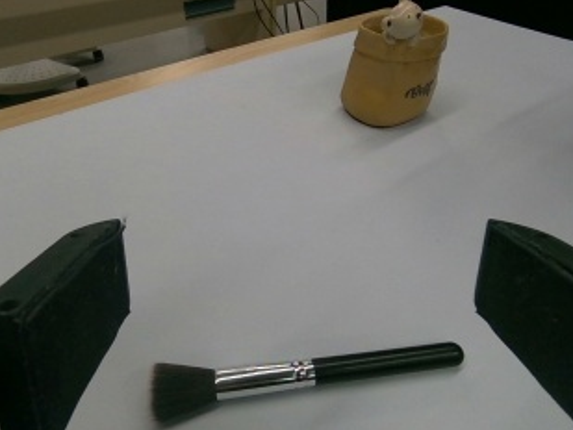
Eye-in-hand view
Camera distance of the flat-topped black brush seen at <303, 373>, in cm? Its depth is about 18.6 cm.
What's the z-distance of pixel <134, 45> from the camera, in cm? Somewhere near 213.7 cm.
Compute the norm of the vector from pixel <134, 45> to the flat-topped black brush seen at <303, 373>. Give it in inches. I get 92.4 in.
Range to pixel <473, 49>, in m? I'd say 0.521 m.
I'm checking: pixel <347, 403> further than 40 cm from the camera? no
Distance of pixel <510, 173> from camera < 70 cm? yes
